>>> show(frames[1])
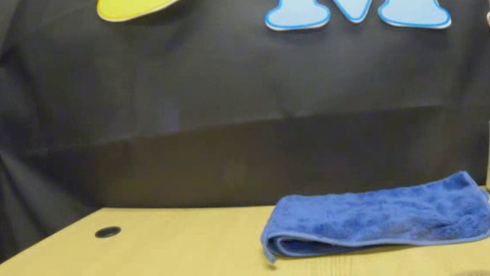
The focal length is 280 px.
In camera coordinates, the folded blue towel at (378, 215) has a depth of 366 millimetres.
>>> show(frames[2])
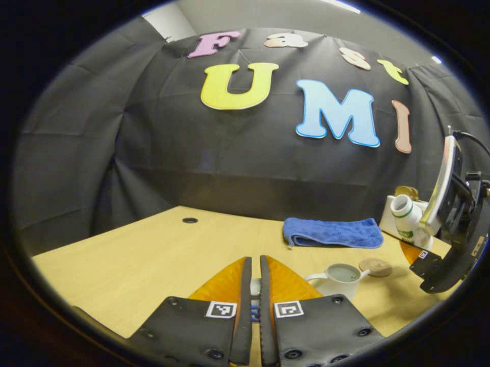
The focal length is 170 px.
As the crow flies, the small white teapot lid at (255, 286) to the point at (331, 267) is 200 millimetres.
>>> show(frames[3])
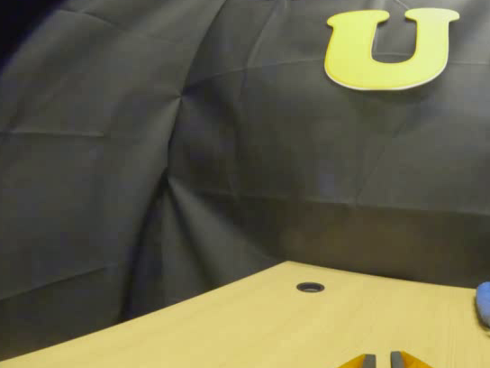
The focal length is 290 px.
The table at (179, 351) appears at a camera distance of 309 millimetres.
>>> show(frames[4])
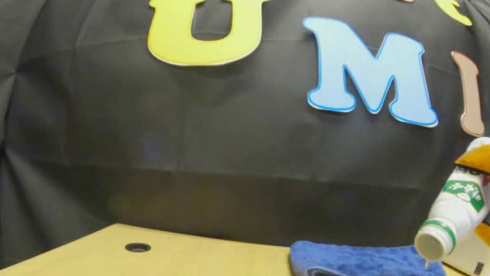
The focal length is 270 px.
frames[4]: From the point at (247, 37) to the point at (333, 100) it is 296 millimetres.
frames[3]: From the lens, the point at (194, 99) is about 872 millimetres away.
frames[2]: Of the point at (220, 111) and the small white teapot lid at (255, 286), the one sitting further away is the point at (220, 111).
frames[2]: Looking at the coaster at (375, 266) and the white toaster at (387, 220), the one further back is the white toaster.
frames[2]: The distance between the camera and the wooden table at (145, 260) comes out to 270 millimetres.
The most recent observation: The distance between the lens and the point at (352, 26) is 714 millimetres.
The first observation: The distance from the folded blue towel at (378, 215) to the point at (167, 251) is 343 millimetres.
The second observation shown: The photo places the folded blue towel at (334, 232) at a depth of 457 millimetres.
